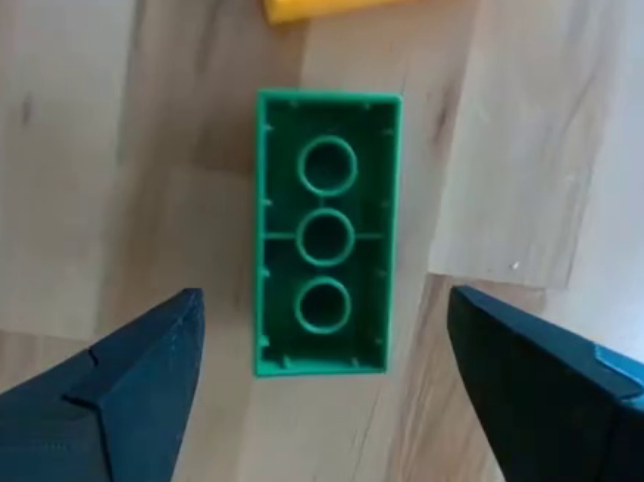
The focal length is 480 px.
Prompt: Please work out how wide the green block located at (327,130) is. No need to be exact. Say it as you would aloud.
Response: three centimetres

Prompt: So how long's the green block located at (327,130)? No need to be exact. Say it as you would aloud.
Response: six centimetres

